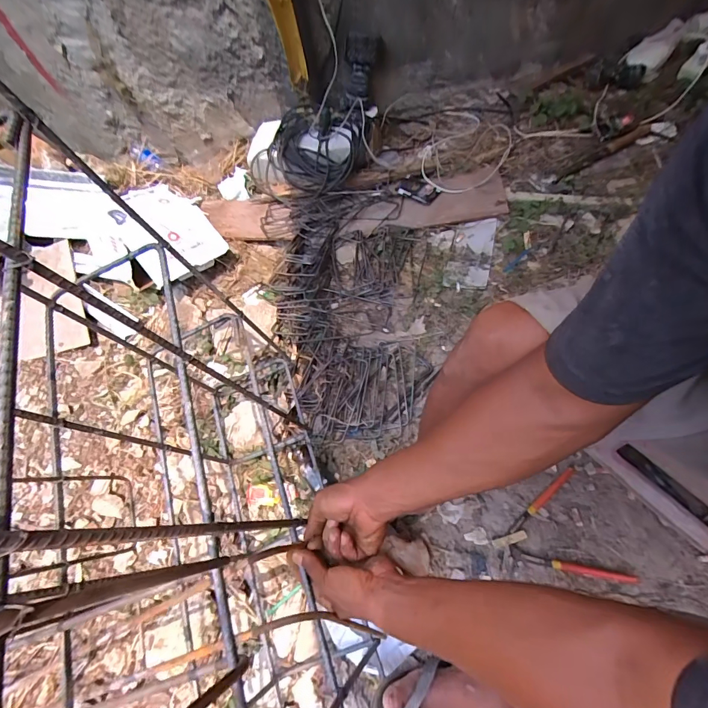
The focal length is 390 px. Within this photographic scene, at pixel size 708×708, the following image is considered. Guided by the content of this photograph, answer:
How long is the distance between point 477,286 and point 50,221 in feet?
3.71

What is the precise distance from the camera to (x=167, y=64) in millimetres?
1064

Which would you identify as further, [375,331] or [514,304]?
[375,331]

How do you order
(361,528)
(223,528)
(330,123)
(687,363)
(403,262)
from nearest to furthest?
(687,363) < (223,528) < (361,528) < (403,262) < (330,123)

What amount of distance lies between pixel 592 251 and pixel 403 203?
48.6 centimetres

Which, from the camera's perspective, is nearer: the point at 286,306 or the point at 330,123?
the point at 286,306

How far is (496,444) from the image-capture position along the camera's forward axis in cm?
37.5

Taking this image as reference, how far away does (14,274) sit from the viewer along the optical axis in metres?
0.26

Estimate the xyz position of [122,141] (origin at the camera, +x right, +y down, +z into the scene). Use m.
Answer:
(-0.726, -0.668, 1.220)

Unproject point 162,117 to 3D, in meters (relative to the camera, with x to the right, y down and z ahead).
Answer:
(-0.581, -0.720, 1.182)

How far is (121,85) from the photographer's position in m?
1.10

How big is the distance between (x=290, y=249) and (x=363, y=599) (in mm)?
884

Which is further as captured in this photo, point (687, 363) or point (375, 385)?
point (375, 385)

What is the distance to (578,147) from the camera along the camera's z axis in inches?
42.50

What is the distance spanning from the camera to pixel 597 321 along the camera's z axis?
0.909ft

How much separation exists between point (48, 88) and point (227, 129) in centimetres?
47.9

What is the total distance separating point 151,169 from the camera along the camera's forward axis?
3.883 ft

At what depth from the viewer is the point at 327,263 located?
1.02 meters

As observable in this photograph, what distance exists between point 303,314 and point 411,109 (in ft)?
2.71

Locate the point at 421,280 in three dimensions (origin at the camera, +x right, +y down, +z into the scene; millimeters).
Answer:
(172, -188, 989)

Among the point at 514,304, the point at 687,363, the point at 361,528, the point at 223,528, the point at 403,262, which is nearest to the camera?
the point at 687,363

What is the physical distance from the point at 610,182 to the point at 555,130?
0.23 metres

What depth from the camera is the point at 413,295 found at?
0.96 meters
